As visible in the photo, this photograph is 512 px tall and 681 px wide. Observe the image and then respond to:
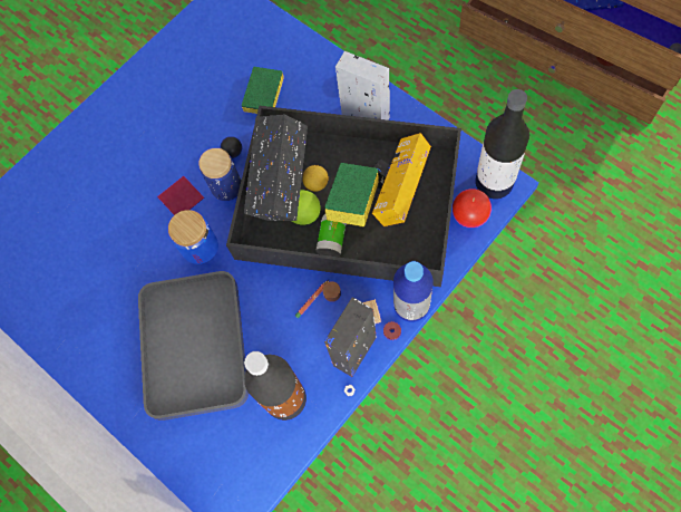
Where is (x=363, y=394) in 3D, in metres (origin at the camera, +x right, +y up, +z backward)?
(0.042, -0.247, -1.322)

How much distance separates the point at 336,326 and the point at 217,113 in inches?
23.96

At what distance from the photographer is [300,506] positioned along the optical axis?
207.7 cm

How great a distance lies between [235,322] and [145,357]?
0.173 meters

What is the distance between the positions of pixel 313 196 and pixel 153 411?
487 mm

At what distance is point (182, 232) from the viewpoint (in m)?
1.345

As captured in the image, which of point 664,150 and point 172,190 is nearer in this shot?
point 172,190

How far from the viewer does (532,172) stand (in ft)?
7.838

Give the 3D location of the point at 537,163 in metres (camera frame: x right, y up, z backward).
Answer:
(0.646, 0.303, -2.399)

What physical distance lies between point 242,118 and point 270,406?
2.119 feet

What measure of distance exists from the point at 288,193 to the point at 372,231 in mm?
187

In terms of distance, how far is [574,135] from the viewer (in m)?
2.425

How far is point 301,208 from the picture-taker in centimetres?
138.5

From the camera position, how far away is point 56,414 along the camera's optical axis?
3.677 feet

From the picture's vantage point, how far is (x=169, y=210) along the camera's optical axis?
1.476 meters

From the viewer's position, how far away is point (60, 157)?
5.050 ft

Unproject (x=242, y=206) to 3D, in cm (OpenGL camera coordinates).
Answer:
(-18.7, 9.4, -141.6)

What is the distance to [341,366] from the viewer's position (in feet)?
4.232

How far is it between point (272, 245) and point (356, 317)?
12.59 inches
